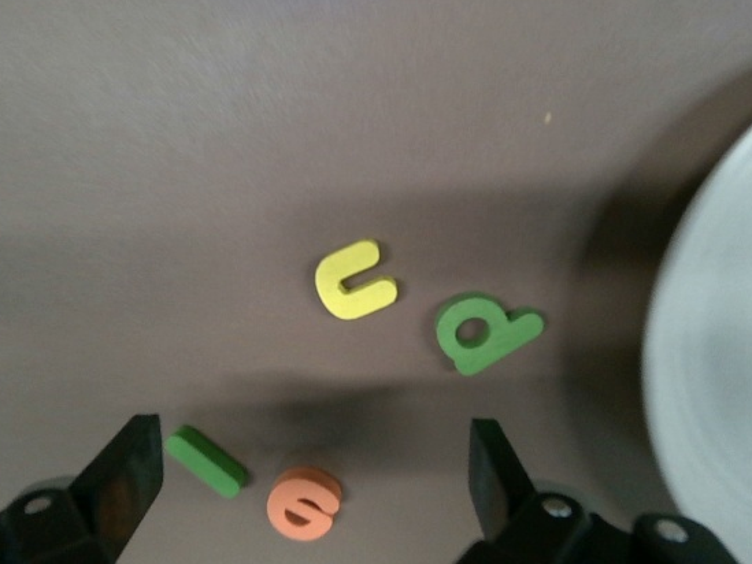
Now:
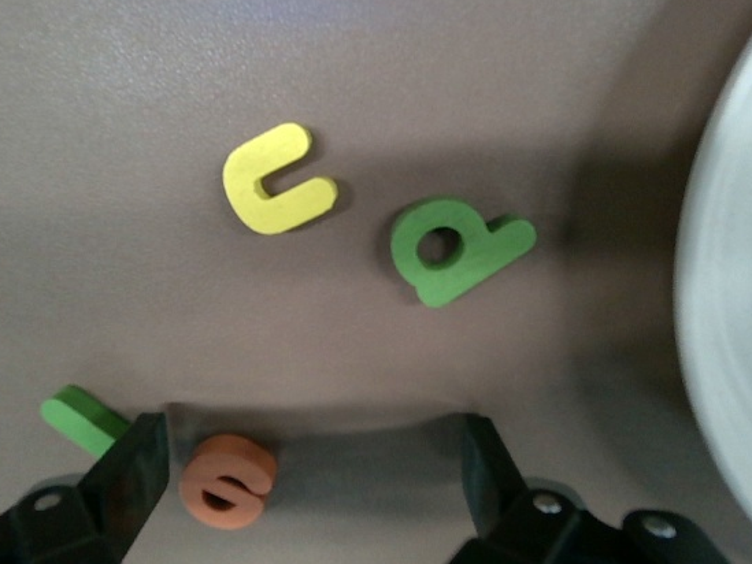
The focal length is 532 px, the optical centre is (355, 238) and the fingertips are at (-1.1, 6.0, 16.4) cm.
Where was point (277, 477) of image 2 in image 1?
[342, 500]
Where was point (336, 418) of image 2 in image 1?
[389, 454]
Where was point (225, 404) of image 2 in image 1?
[304, 441]
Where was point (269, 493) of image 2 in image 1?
[336, 512]
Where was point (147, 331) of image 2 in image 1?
[247, 385]
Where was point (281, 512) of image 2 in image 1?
[345, 527]
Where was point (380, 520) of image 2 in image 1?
[421, 534]
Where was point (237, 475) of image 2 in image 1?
[312, 498]
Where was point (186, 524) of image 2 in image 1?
[272, 537]
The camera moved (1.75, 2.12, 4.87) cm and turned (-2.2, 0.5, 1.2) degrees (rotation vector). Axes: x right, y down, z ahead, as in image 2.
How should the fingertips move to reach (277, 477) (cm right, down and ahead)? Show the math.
Same point in image 1: (342, 500)
Lens distortion: small
Without the rotation = (342, 500) rotated by (2.2, -0.5, -1.2) degrees = (343, 475)
Parallax in x = 343 - 277 = 66 px
Pixels from centre = 343 - 355 = -12 px
Depth = (focal length * move right - pixels from centre * move ahead) / parallax = (532 * 1.75 - (-12) * 4.87) / 66 = (931 - (-58.44)) / 66 = 989.44 / 66 = 15.0 cm
Right of the camera = (x - centre x) * depth / focal length = (277 - 355) * 15.0 / 532 = -2.2 cm
Down from the camera = (y - centre y) * depth / focal length = (477 - 238) * 15.0 / 532 = 6.7 cm
Offset = (right, down, depth) - fingertips = (-2.2, 6.7, 15.0) - (-1.1, 6.0, 16.4) = (-1.1, 0.7, -1.4) cm
Would the fingertips close on that exact spot? yes
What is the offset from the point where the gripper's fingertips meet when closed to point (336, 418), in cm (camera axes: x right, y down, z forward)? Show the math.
Same point in image 1: (389, 454)
Lens distortion: small
Without the rotation = (389, 454) rotated by (2.2, -0.5, -1.2) degrees = (388, 430)
Parallax in x = 388 - 336 = 52 px
Pixels from centre = 388 - 355 = 33 px
Depth = (focal length * move right - pixels from centre * move ahead) / parallax = (532 * 1.75 - 33 * 4.87) / 52 = (931 - 160.71) / 52 = 770.29 / 52 = 14.8 cm
Right of the camera = (x - centre x) * depth / focal length = (336 - 355) * 14.8 / 532 = -0.5 cm
Down from the camera = (y - centre y) * depth / focal length = (418 - 238) * 14.8 / 532 = 5.0 cm
Offset = (right, down, depth) - fingertips = (-0.5, 5.0, 14.8) - (-1.1, 6.0, 16.4) = (0.6, -1.0, -1.6) cm
Would the fingertips close on that exact spot? maybe
